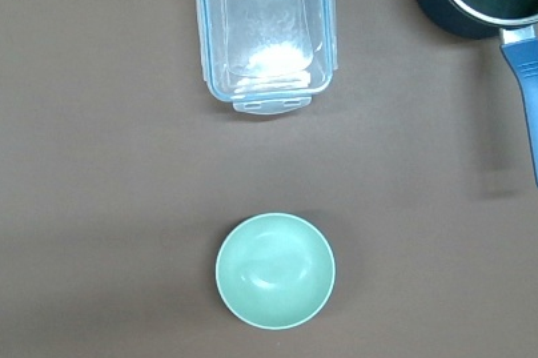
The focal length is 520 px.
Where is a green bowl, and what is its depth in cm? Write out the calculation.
Pixel: (276, 268)
Opposite edges: (216, 271), (334, 271)
Size in the image = 334 - 216 = 118 px
Physical size ~ 13.8 cm
Distance from the camera = focal length * physical size / size in the image = 520 * 13.8 / 118 = 60.8 cm
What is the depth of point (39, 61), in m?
0.60
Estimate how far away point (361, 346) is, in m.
0.65
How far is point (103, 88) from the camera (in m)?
0.61
